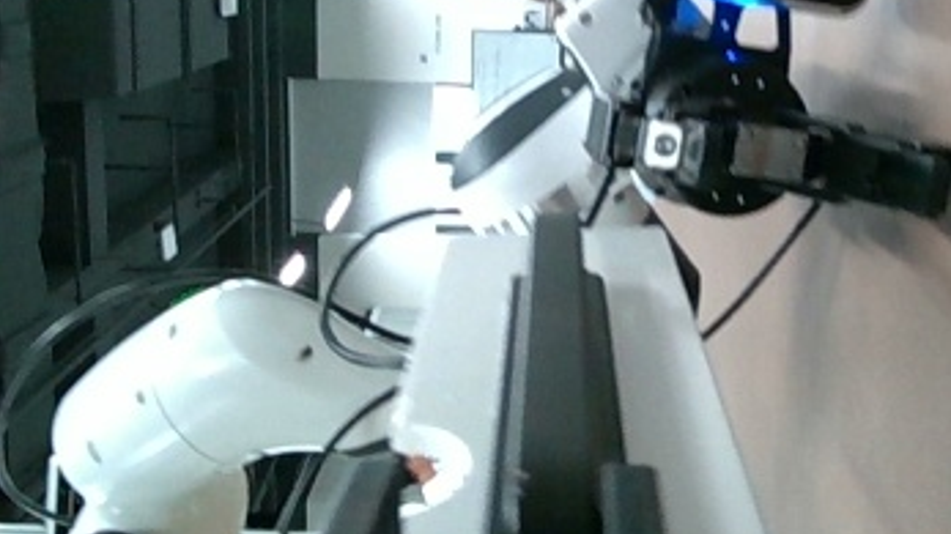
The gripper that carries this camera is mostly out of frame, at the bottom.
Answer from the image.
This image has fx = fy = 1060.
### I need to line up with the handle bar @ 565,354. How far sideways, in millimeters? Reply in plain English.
The lateral offset of the handle bar @ 565,354 from the gripper fingertips is 10 millimetres right.

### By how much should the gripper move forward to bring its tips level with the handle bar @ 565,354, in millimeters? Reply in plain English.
Along the tool axis, the handle bar @ 565,354 sits beyond the tool tip by 30 millimetres.

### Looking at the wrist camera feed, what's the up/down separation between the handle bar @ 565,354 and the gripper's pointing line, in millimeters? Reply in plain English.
For the arm to point straight at the handle bar @ 565,354, its up/down shift in the gripper's own frame is 17 millimetres up.

